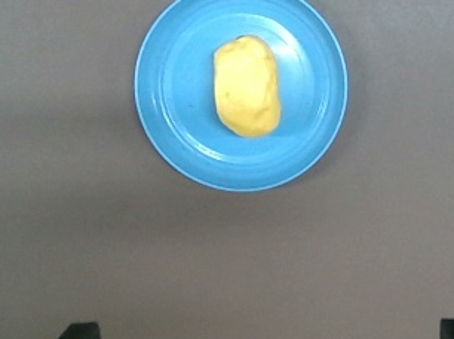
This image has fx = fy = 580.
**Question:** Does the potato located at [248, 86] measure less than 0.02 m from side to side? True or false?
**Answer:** False

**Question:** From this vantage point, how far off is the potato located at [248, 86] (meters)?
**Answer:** 0.501 m

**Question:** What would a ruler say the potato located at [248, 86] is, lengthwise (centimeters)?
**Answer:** 9.0 cm

